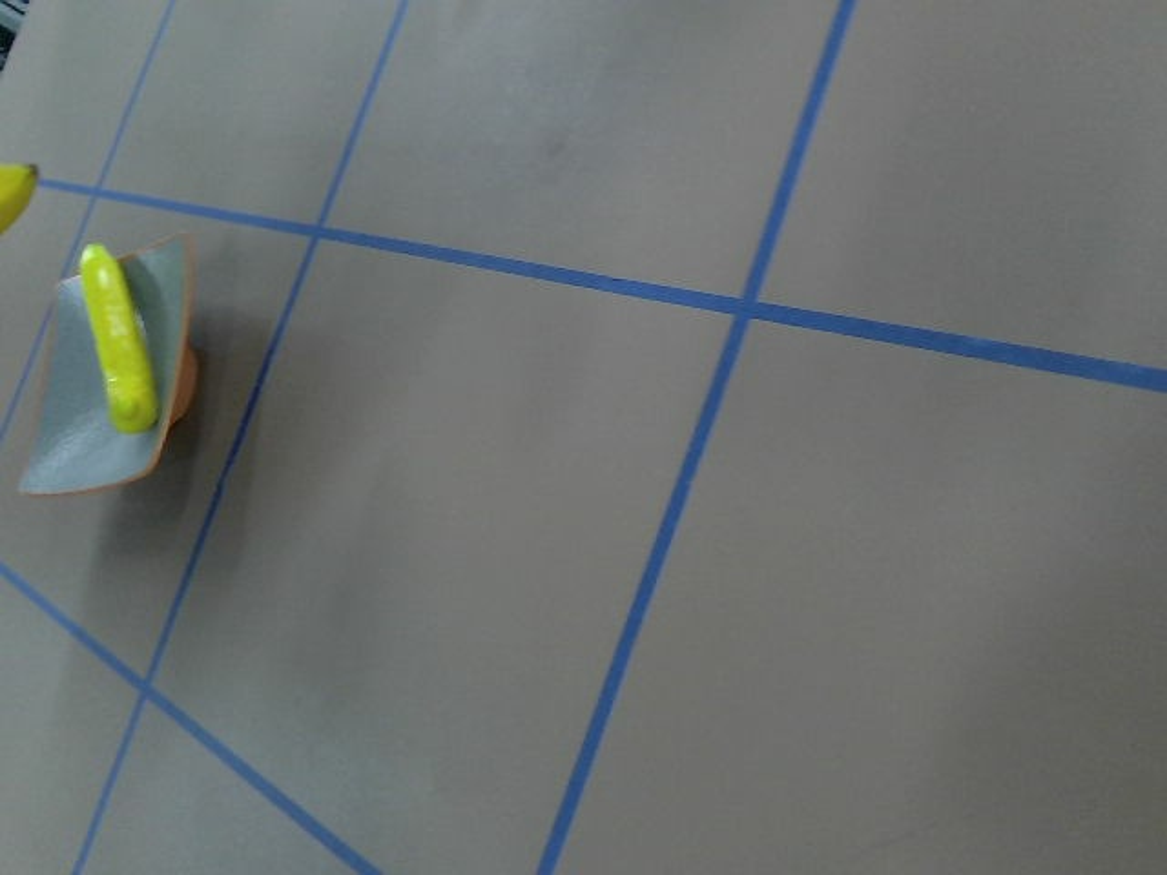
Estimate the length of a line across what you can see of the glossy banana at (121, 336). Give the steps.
Physical span ≈ 3.7 cm
Edge pixels: (95, 342), (141, 332)
Span in pixels = √((141 - 95)² + (342 - 332)²) = 47 px
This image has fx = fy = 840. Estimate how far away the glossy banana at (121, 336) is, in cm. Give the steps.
Depth = focal length · physical span / span in pixels = 840 · 3.7 / 47 = 66.1 cm
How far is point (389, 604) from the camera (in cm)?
56.9
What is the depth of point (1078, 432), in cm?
37.7
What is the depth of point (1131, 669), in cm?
34.8
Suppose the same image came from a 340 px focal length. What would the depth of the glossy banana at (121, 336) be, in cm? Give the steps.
Depth = focal length · physical span / span in pixels = 340 · 3.7 / 47 = 26.8 cm
